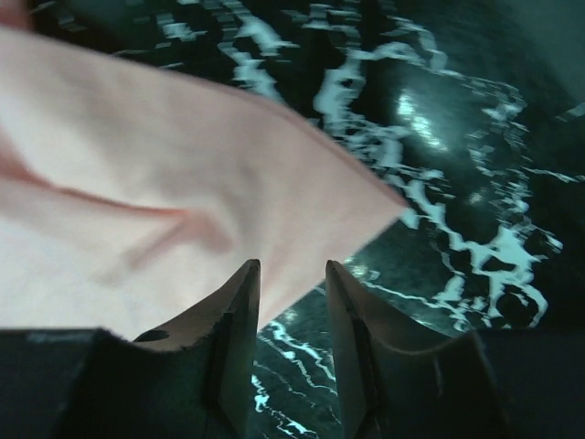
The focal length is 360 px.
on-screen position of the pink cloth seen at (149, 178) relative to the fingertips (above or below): above
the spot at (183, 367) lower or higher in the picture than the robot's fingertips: lower
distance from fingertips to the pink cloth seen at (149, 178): 9 cm
